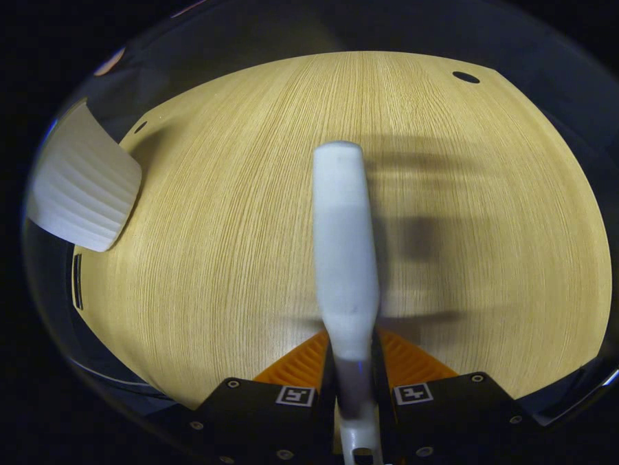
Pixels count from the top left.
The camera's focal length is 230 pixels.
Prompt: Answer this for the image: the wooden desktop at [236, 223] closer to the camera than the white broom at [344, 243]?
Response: No.

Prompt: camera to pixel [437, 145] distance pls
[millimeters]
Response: It's about 186 mm away.

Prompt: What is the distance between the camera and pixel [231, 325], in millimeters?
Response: About 174 mm.

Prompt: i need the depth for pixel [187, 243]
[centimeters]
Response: That's 21 cm.

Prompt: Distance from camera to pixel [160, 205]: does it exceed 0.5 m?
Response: No.

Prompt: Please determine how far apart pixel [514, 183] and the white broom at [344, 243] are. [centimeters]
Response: roughly 21 cm

